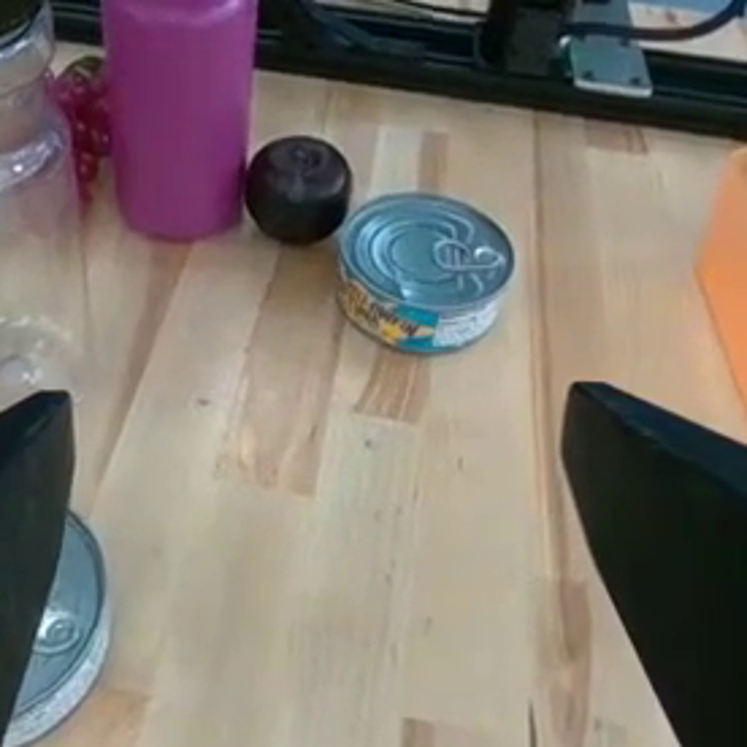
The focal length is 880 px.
<question>The dark round fruit seen at (x=299, y=171) less wide than 4.7 inches?</question>
<answer>Yes</answer>
<question>Tell me the distance from the viewpoint to the dark round fruit seen at (x=299, y=171). Answer in a sentence.</question>
<answer>I'd say 17.7 inches.</answer>
